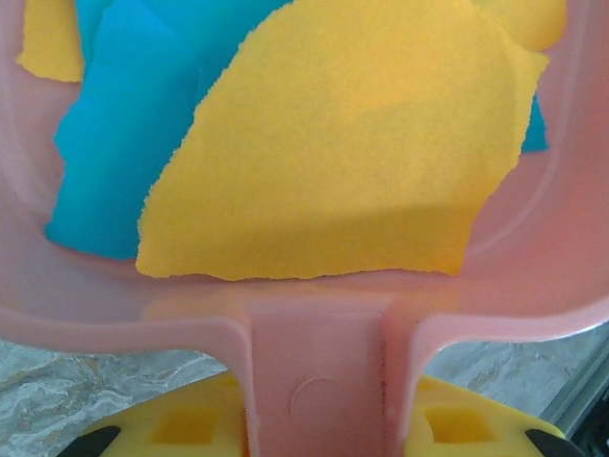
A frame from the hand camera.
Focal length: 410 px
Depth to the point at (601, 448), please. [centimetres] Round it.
48 cm.
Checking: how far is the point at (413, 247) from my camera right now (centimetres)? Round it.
9 cm.
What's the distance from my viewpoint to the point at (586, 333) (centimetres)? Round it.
52 cm.
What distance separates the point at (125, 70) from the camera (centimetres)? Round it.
8 cm.
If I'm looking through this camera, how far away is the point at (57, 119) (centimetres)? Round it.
8 cm.
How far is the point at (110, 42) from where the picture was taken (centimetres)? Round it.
8 cm.
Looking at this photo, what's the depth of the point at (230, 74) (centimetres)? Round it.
8 cm.
